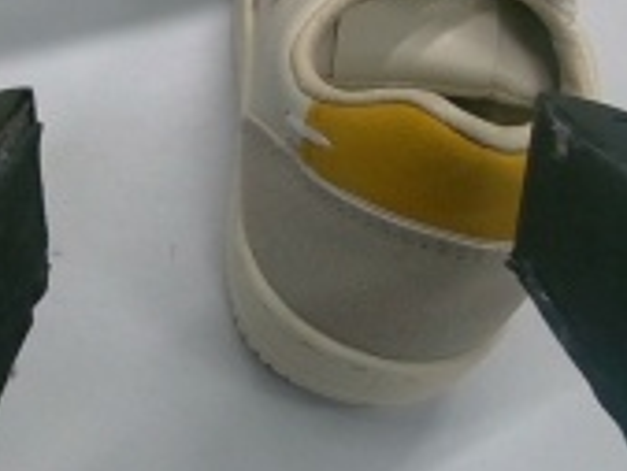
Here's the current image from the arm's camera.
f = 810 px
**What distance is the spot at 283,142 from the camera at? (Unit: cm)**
It's roughly 13.9cm from the lens.

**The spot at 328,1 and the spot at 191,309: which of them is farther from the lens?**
The spot at 191,309 is the farther one.

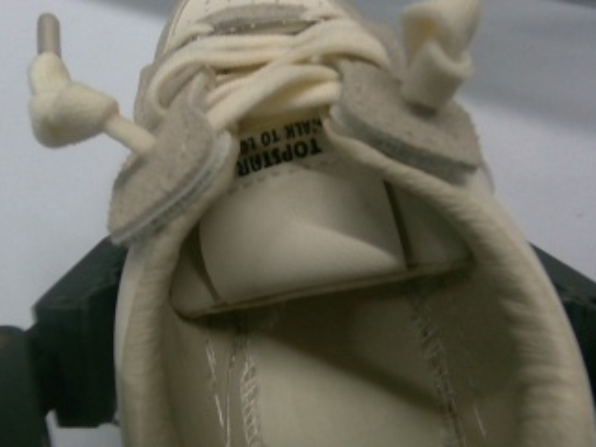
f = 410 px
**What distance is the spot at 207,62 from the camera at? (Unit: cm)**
It's roughly 6.2cm from the lens.

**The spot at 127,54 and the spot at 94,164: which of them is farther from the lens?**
The spot at 127,54 is the farther one.

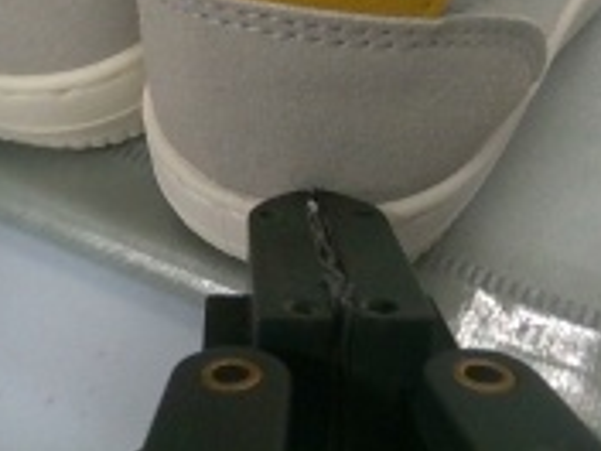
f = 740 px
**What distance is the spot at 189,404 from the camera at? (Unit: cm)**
It's roughly 6.6cm from the lens.

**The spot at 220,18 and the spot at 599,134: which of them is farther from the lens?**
The spot at 599,134 is the farther one.

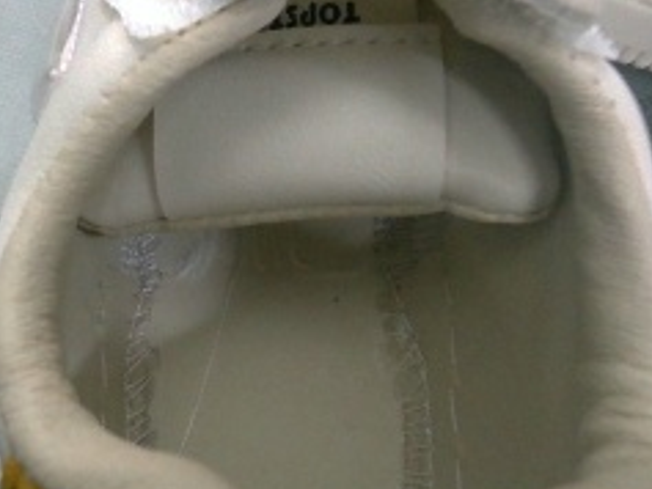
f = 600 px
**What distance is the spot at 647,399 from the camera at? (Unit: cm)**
It's roughly 6.7cm from the lens.

